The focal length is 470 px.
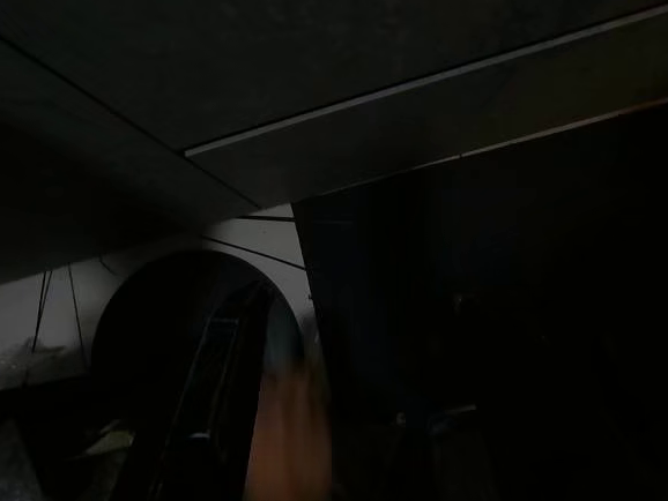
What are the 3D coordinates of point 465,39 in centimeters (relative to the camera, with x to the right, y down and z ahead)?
(8.9, -14.3, 31.1)

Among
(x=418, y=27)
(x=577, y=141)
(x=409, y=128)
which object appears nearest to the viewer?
(x=418, y=27)

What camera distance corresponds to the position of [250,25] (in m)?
0.240

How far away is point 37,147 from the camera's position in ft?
1.002

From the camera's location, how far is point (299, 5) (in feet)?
0.769

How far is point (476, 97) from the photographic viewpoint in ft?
1.369

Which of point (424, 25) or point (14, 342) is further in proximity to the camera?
point (14, 342)

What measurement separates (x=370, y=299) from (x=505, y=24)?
0.434m

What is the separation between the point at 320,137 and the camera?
41.5cm

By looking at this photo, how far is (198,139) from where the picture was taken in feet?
1.157

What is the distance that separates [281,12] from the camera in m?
0.236

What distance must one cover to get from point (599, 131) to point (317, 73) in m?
0.501

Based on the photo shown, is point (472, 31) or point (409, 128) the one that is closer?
point (472, 31)

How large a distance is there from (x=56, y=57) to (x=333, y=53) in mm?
152

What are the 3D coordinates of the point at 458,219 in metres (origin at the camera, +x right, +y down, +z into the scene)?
(0.176, -0.044, 0.660)

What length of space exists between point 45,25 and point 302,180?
13.93 inches

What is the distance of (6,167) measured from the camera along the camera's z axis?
0.322 meters

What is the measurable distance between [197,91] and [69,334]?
58.1 cm

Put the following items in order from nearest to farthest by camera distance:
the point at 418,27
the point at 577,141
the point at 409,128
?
the point at 418,27 → the point at 409,128 → the point at 577,141

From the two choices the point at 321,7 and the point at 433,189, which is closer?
the point at 321,7

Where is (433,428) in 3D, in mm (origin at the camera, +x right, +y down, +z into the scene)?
(38, 67, 176)

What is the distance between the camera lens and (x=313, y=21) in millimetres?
250

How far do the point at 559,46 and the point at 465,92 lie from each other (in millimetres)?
79
